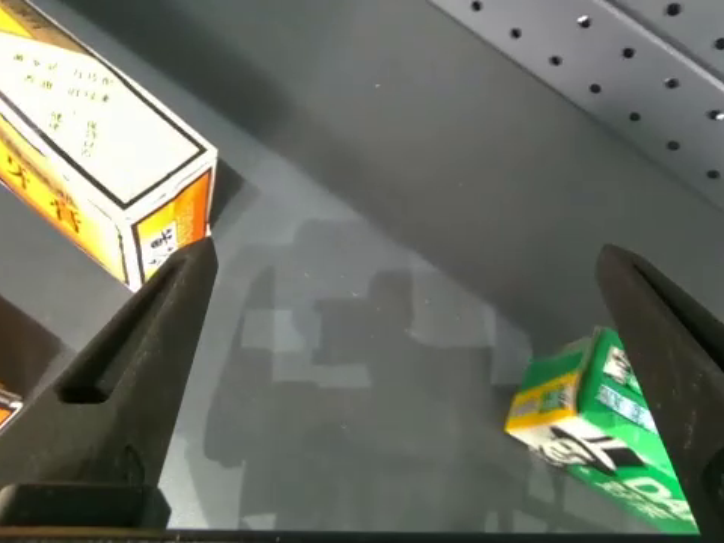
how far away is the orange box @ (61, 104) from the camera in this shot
Estimated at 0.146 m.
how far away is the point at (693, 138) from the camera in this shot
Estimated at 0.241 m.
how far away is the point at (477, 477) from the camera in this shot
Estimated at 0.188 m.
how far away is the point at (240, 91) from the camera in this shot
Estimated at 0.236 m.
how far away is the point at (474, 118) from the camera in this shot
Estimated at 0.251 m.
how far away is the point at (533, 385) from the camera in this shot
Estimated at 0.192 m.
